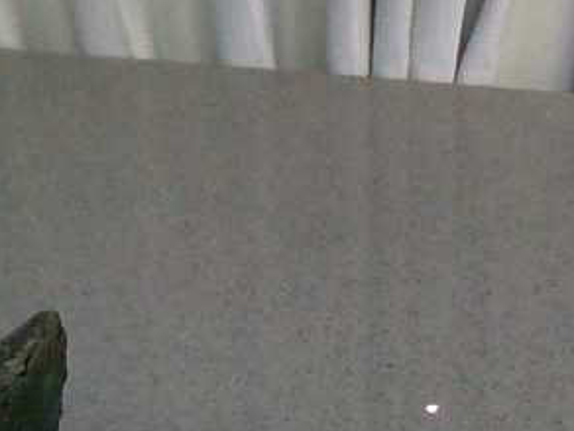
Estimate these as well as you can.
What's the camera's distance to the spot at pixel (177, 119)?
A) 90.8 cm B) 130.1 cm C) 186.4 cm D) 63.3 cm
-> D
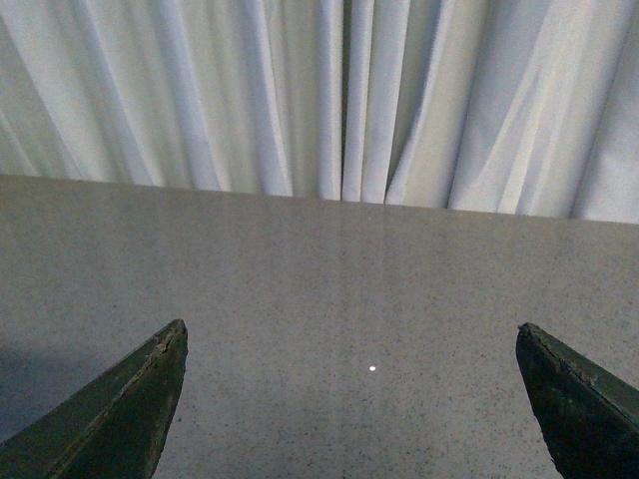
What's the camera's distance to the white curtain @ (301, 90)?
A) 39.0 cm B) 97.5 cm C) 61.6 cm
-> C
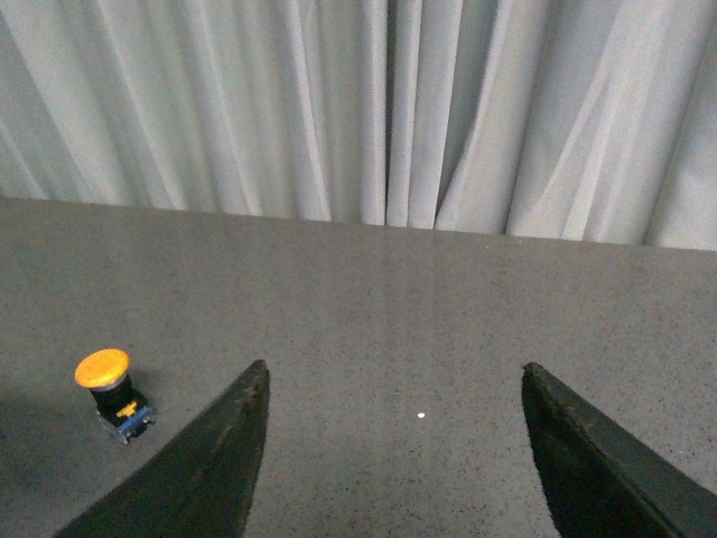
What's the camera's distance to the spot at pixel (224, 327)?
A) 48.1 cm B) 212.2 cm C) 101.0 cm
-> A
